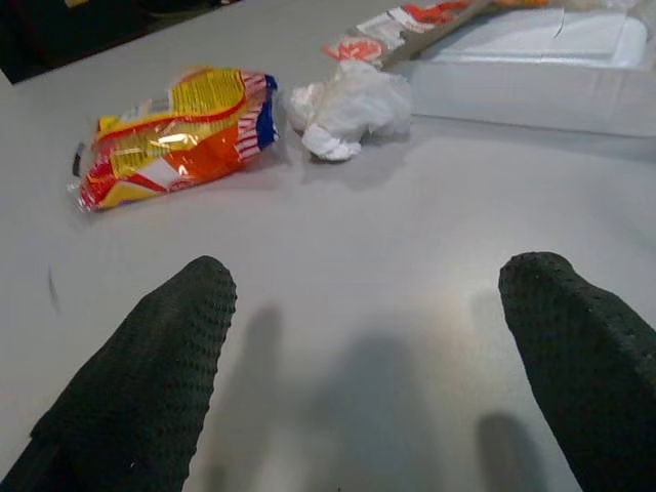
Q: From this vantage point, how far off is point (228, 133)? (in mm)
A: 215 mm.
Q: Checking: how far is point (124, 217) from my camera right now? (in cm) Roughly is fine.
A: About 21 cm from the camera.
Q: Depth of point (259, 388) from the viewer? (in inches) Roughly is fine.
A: Approximately 5 in.
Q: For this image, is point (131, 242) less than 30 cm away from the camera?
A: Yes
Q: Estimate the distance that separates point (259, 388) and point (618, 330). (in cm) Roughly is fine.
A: roughly 9 cm
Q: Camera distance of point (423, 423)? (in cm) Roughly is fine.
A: 11 cm, roughly.
